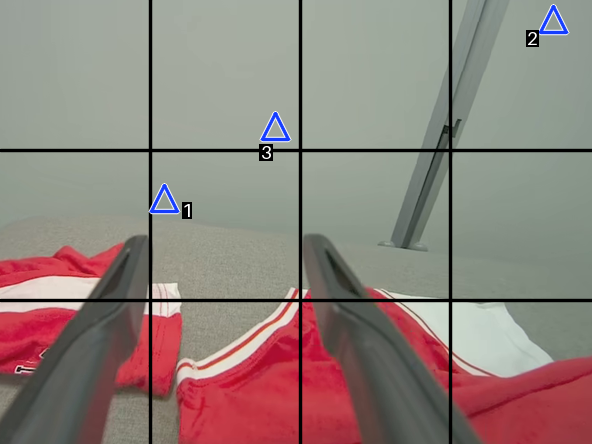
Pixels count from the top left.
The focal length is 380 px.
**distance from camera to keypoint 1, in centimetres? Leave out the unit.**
72.9

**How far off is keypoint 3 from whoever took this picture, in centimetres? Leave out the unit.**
69.8

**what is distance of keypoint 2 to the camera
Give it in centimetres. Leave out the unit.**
68.4

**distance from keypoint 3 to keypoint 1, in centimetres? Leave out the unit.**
26.1

